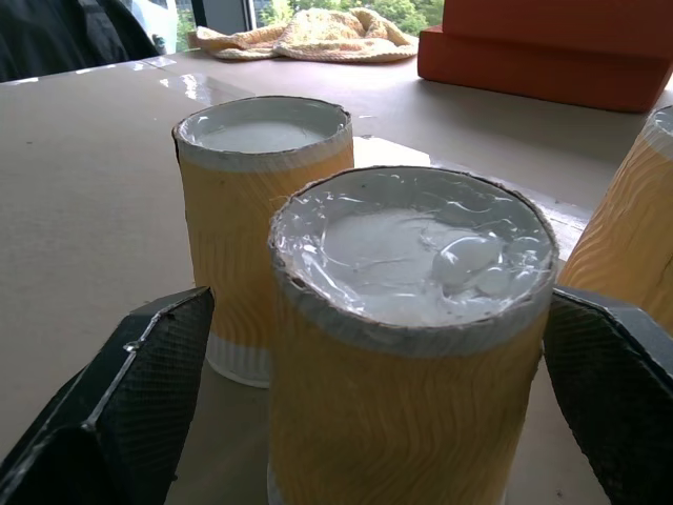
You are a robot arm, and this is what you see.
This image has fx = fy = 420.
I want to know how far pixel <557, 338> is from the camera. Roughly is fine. 8 centimetres.
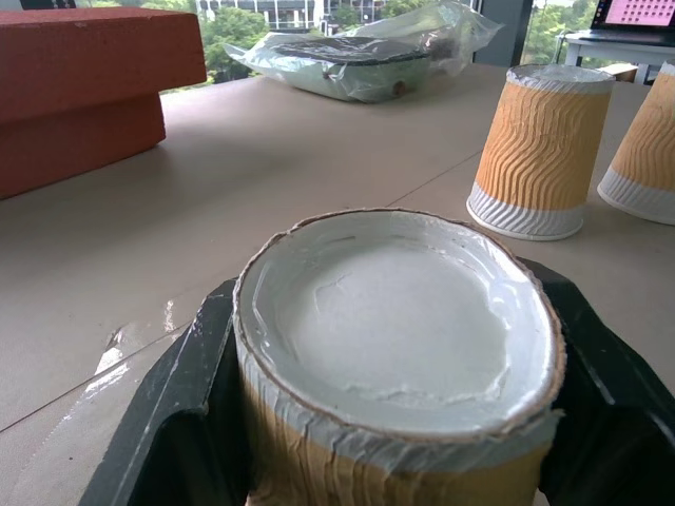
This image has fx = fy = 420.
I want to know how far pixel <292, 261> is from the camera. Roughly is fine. 8 centimetres.
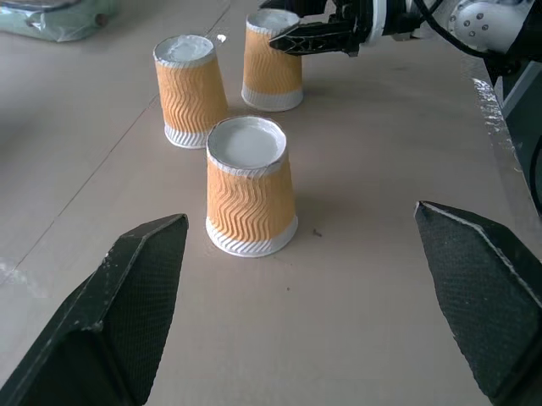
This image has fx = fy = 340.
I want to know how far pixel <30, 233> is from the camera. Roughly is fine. 26 centimetres.
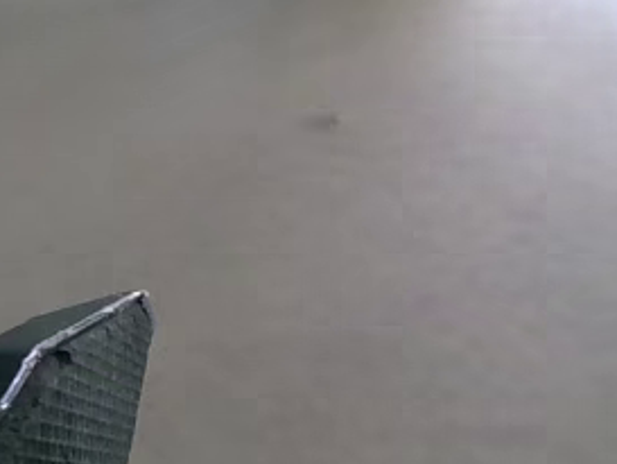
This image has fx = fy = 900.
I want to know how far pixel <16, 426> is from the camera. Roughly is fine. 7 centimetres.
